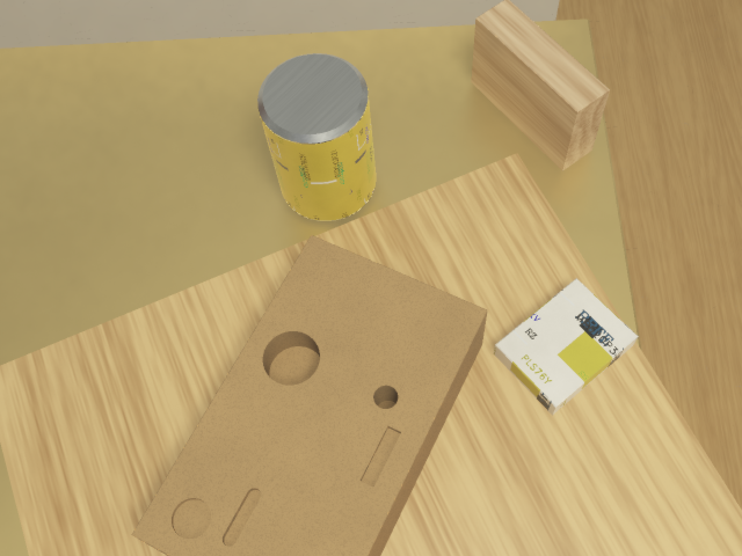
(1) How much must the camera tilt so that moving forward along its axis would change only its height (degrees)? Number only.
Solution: 26
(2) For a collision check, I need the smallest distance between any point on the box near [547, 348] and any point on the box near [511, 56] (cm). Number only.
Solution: 10.0
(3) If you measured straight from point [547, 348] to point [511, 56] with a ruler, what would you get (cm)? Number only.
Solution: 21.3
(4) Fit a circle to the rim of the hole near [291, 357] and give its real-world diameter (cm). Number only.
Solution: 3.6
